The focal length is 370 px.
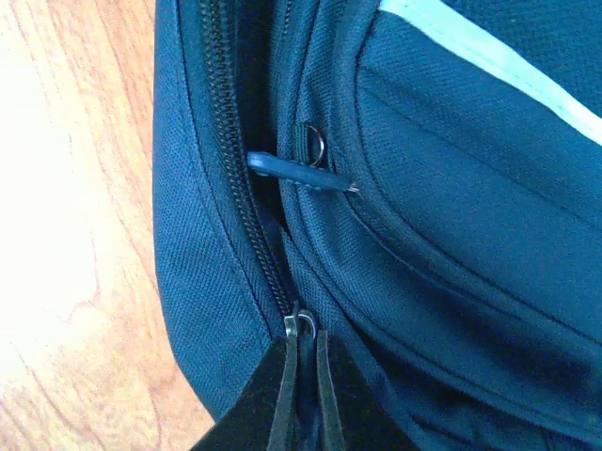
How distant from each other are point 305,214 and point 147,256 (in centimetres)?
6.9

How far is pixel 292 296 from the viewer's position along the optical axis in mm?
102

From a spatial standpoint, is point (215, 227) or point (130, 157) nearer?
point (215, 227)

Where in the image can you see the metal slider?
(301, 324)

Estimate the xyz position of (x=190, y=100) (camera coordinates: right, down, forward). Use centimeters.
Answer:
(-2.7, -3.0, 8.8)

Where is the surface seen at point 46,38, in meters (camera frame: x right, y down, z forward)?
(-0.088, -0.064, 0.125)

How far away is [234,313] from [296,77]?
6.7cm

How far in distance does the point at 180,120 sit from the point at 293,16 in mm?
45

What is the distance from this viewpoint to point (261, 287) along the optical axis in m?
0.096

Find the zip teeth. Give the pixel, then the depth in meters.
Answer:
(230, 169), 0.092 meters

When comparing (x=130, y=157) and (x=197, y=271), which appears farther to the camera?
(x=130, y=157)

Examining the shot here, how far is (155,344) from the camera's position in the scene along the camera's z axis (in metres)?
0.139

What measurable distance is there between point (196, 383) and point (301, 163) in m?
0.073

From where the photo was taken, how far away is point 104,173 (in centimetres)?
13.2

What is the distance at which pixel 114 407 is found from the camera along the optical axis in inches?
5.34

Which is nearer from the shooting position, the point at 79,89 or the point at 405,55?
the point at 405,55

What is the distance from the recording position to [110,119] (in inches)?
5.19

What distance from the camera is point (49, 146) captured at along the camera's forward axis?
12.7 centimetres

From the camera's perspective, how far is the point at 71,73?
12.8 centimetres
